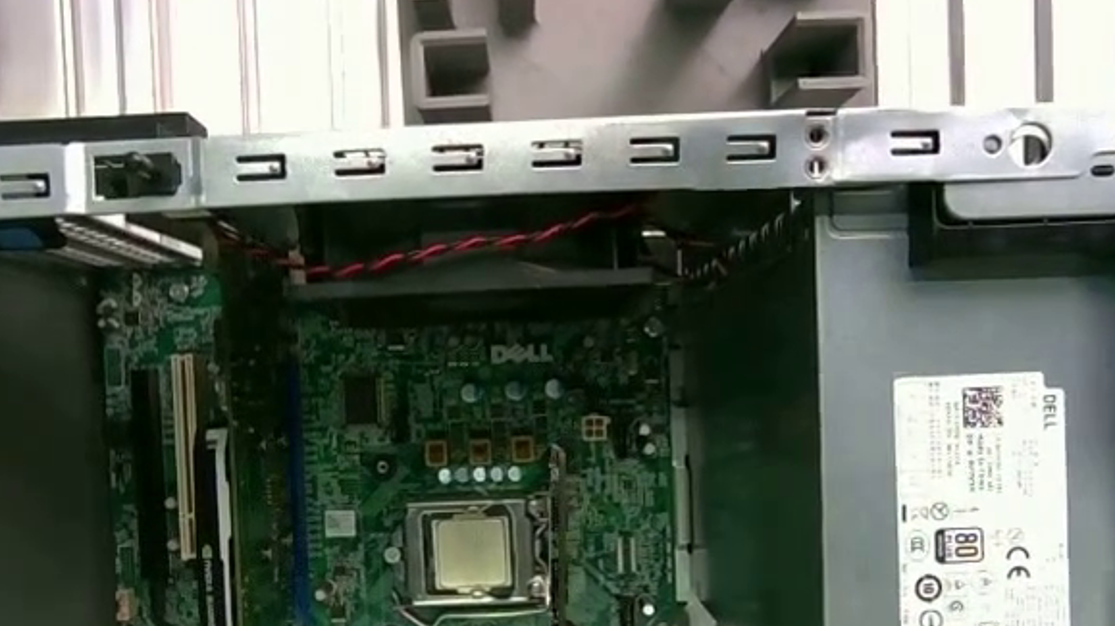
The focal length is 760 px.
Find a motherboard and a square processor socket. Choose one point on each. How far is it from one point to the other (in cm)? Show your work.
Motherboard: at (337, 538), depth ≈ 33.0 cm
Square processor socket: at (466, 547), depth ≈ 32.5 cm
Gap in the image plane ≈ 5.6 cm
Depth gap = 33.0 - 32.5 = 0.5 cm
Straight-line distance = √(gap in the image plane² + depth gap²) = √(5.6² + 0.5²) = 5.6 cm
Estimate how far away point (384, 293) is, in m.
0.185
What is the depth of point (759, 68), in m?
0.333
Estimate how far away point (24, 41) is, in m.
0.336
